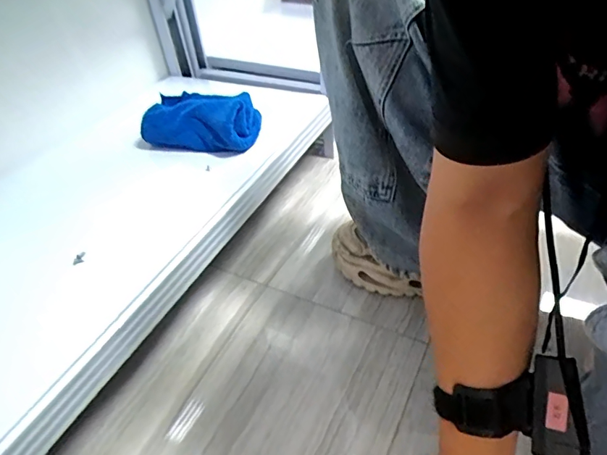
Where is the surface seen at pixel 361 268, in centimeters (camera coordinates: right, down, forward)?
(8.6, 6.1, 67.8)

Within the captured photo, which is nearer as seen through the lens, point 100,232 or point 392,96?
point 392,96

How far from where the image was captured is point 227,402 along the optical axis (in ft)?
1.878

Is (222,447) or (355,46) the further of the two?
(222,447)

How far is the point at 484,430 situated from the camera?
0.324 meters

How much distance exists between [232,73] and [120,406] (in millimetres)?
764

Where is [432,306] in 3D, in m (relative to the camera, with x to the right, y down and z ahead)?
(0.098, 0.060, 0.347)

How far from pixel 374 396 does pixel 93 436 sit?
34.4 cm

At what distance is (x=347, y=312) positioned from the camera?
0.660 m

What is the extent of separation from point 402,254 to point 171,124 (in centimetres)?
42.3

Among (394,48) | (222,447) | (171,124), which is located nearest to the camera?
(394,48)

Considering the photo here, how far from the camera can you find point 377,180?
0.516 meters

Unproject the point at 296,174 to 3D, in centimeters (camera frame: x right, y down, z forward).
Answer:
(-1.4, -10.5, 90.6)

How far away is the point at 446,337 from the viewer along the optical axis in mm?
338

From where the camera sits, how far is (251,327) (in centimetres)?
65.5

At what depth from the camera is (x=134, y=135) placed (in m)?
1.096

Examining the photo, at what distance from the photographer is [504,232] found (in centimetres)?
31.7

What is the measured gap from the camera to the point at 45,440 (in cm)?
44.7

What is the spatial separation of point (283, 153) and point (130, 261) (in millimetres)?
444

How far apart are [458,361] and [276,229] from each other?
19.78 inches

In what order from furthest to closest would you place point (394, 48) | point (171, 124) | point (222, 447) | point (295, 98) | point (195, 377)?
1. point (295, 98)
2. point (171, 124)
3. point (195, 377)
4. point (222, 447)
5. point (394, 48)

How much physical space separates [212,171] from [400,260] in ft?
1.078

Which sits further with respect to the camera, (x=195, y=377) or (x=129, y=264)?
(x=129, y=264)
